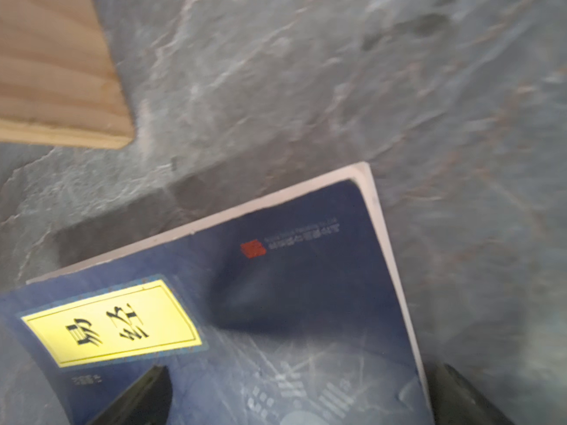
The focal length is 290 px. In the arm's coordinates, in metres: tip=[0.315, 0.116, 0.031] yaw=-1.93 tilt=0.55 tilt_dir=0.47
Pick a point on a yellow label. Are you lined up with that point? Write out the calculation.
Yellow label: pixel (131, 321)
Going straight down, the gripper lands at: (305, 367)
Gap right in the picture ≈ -0.072 m
Gap up in the picture ≈ 0.008 m
Picture right, in the arm's axes = (cos(yaw), sin(yaw)) = (cos(-1.93), sin(-1.93)) = (-0.352, -0.936)
Picture up, in the arm's axes = (-sin(yaw), cos(yaw)) = (0.936, -0.352)
Move = gap right * picture right + gap up * picture up = -0.072 * (-0.352, -0.936) + 0.008 * (0.936, -0.352) = (0.033, 0.065) m
Goal = tip + move = (0.315, 0.116) + (0.033, 0.065) = (0.348, 0.181) m
Distance to move = sqrt(0.033^2 + 0.065^2) = 0.073 m
Lined up (within 0.02 m)? 0.073 >= 0.02, so no
